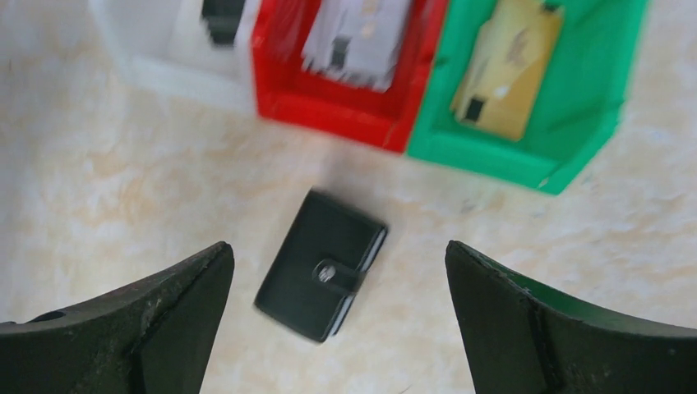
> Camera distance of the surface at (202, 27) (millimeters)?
320 mm.
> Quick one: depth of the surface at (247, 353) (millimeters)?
309 mm.
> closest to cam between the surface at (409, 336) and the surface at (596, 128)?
The surface at (596, 128).
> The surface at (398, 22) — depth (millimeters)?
287 mm.
